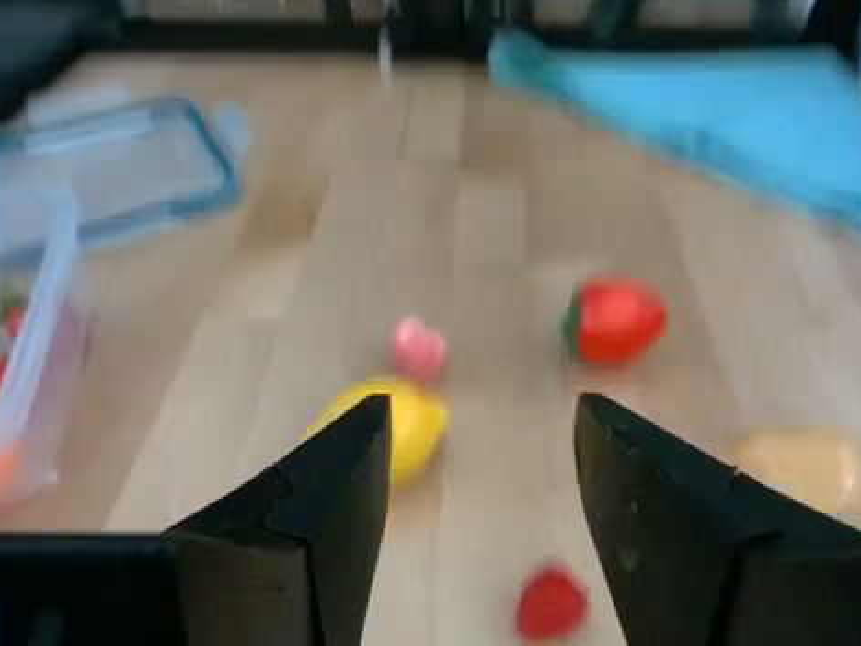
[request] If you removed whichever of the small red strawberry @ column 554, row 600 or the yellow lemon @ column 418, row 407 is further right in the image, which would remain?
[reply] the yellow lemon
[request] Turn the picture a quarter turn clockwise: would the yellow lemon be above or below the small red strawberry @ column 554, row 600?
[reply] above
